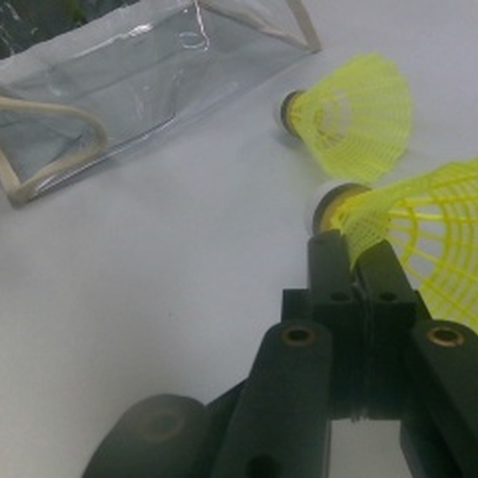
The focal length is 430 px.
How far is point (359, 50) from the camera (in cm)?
32.9
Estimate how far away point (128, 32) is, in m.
0.437
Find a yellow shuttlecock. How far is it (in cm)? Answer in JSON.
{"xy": [349, 116], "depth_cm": 25.0}
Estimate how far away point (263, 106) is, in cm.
30.0
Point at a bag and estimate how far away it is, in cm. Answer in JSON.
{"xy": [76, 74], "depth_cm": 38.9}
